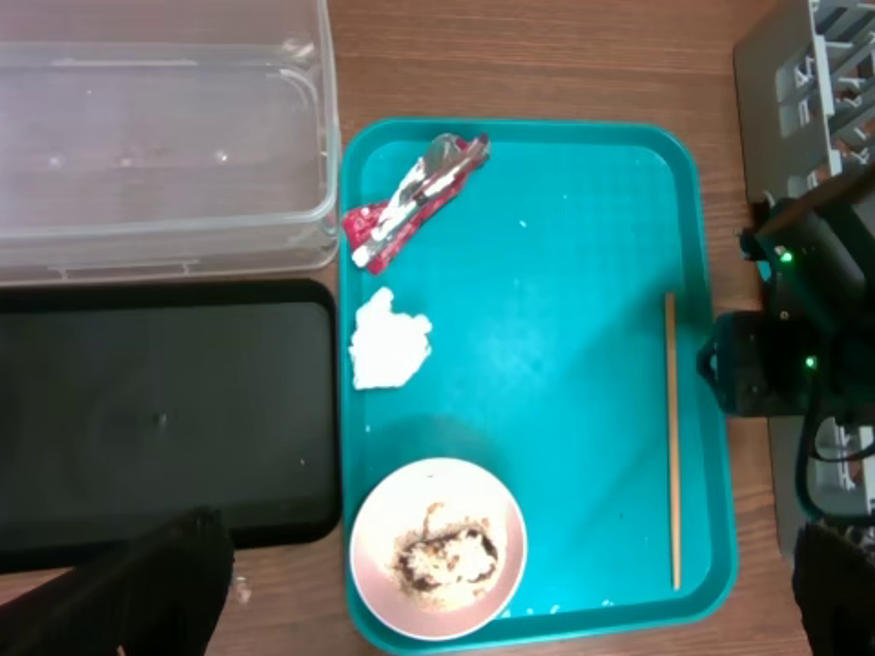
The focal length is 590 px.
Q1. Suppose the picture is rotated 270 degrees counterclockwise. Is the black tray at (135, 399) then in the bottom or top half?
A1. Top

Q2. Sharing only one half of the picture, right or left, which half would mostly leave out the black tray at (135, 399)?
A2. Right

